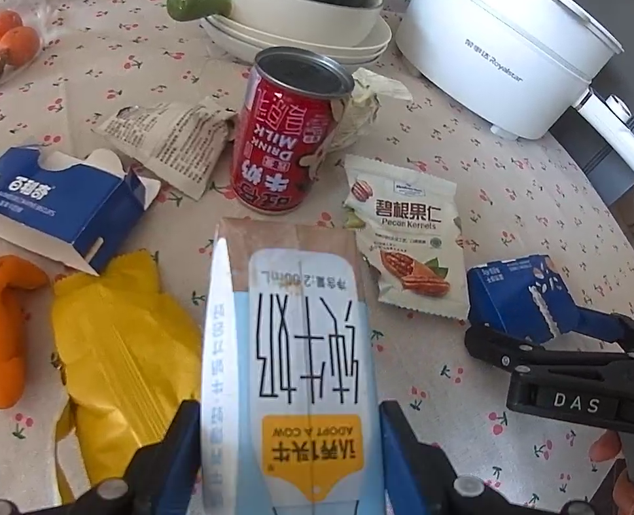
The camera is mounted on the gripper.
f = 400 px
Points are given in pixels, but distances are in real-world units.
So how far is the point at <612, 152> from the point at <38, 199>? Best guess: 69.2 cm.
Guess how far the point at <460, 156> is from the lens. Around 33.5 cm.
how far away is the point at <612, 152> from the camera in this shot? 48.7 cm from the camera.
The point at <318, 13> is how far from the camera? That's 26.1 cm.
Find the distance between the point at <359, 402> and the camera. About 10.3 cm from the camera.
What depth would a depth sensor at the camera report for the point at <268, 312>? 11.0 cm, roughly.
